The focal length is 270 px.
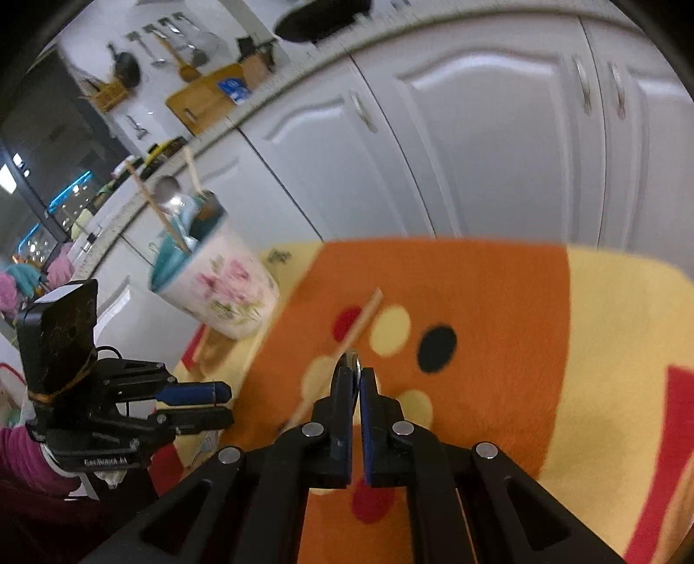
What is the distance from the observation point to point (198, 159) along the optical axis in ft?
1.87

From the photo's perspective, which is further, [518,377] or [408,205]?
[408,205]

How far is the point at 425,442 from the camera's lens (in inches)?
2.81

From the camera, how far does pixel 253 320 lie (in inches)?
10.85

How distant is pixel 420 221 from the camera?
67.7 cm

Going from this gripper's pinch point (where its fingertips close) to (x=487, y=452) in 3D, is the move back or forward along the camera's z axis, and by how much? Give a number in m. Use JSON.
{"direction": "back", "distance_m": 0.068}

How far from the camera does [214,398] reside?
170 mm

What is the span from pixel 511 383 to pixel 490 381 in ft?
0.04

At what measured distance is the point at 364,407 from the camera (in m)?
0.09

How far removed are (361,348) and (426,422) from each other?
0.08m

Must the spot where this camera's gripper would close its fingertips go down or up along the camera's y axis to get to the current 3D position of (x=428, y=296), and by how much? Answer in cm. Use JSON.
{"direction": "up", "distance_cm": 4.5}

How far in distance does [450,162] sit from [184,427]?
1.984 feet

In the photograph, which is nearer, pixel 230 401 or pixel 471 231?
pixel 230 401

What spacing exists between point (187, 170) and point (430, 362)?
0.74 metres

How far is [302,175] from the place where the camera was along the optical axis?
72.7 cm

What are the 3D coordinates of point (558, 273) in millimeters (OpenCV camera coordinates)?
(153, -25, 149)

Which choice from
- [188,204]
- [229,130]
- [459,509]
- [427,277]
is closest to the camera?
[459,509]

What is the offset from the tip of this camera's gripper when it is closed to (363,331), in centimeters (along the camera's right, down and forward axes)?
(1.0, -1.8, 8.1)

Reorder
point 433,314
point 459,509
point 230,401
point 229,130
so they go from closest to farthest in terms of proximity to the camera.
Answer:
point 459,509 < point 433,314 < point 230,401 < point 229,130

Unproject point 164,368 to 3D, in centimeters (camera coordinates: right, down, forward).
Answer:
(-15.2, 5.0, 17.8)

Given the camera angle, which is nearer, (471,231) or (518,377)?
(518,377)

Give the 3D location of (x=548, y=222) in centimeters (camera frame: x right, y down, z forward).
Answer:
(44.3, -19.0, 45.0)

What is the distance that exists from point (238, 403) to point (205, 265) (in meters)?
0.13

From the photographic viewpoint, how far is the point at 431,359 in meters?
0.17

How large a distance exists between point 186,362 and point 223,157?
61.5 centimetres

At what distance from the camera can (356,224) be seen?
82.4 centimetres

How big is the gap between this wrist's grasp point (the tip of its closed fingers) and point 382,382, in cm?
5.3
